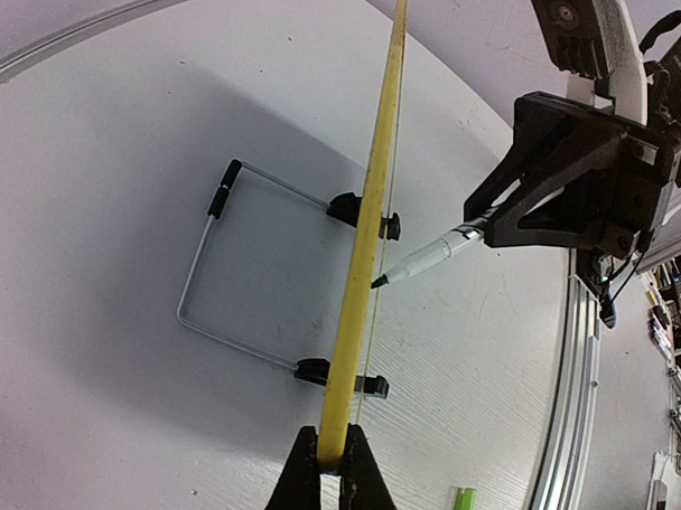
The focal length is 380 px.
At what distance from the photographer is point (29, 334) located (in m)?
0.20

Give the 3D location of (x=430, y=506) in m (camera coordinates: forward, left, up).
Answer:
(0.282, -0.080, -0.223)

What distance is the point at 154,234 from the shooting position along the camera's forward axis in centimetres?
27.1

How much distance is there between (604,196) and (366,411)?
9.28 inches

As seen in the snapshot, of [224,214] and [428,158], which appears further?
[428,158]

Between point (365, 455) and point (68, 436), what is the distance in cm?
22.1

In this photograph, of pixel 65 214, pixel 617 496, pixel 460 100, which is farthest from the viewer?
pixel 460 100

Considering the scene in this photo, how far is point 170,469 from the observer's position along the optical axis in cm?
20.8

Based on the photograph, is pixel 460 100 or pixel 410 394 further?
pixel 460 100

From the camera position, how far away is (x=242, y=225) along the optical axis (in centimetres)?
31.3

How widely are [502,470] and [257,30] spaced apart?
1.985ft

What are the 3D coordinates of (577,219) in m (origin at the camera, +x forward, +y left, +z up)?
(0.172, -0.123, 0.018)

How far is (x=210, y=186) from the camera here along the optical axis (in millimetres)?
311

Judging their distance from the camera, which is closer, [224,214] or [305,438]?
[305,438]

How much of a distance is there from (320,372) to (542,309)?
0.36 m

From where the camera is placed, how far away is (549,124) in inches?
6.50

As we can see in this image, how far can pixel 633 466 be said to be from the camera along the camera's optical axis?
446 millimetres

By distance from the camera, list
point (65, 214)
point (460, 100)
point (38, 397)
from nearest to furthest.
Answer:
point (38, 397), point (65, 214), point (460, 100)

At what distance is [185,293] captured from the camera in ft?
0.87

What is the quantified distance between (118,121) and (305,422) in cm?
30.4

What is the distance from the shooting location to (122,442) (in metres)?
0.20

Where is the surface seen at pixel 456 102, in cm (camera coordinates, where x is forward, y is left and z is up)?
(60.7, -20.3, 26.5)

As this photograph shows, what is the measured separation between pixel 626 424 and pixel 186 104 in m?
0.78
